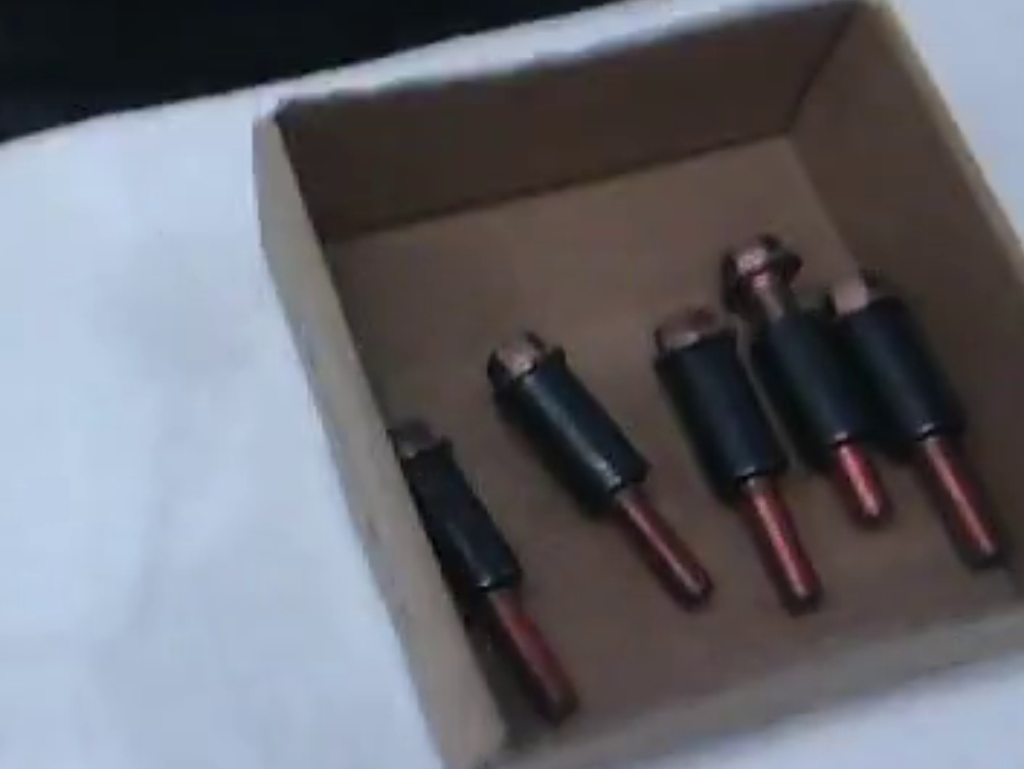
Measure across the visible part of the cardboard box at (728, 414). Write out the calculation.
Real span ≈ 15.3 cm
Endpoints: (616, 47), (818, 707)
Apparent span = sqrt((818 - 616)^2 + (707 - 47)^2) = 690 px
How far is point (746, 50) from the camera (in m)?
0.335
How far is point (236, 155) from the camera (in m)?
0.359
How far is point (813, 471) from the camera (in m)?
0.337
